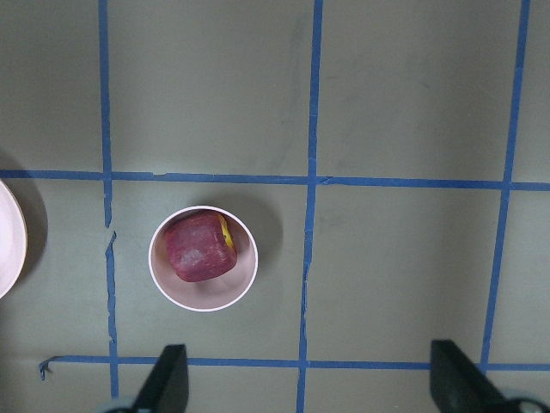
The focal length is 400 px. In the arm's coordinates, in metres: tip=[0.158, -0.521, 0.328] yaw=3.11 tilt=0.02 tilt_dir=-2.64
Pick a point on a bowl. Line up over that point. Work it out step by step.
Bowl: pixel (212, 294)
Going straight down, the gripper lands at: (284, 229)
Error right in the picture ≈ -0.087 m
Error up in the picture ≈ -0.072 m
Picture right, in the arm's axes = (cos(yaw), sin(yaw)) = (cos(3.11), sin(3.11)) = (-1.000, 0.032)
Picture up, in the arm's axes = (-sin(yaw), cos(yaw)) = (-0.032, -1.000)
Move = error right × picture right + error up × picture up = -0.087 × (-1.000, 0.032) + (-0.072) × (-0.032, -1.000) = (0.089, 0.069) m
Target = tip + move = (0.158, -0.521) + (0.089, 0.069) = (0.247, -0.452) m
Length of the move = √(0.089² + 0.069²) = 0.113 m
Lined up already (within 0.02 m)? 0.113 ≥ 0.02, so no
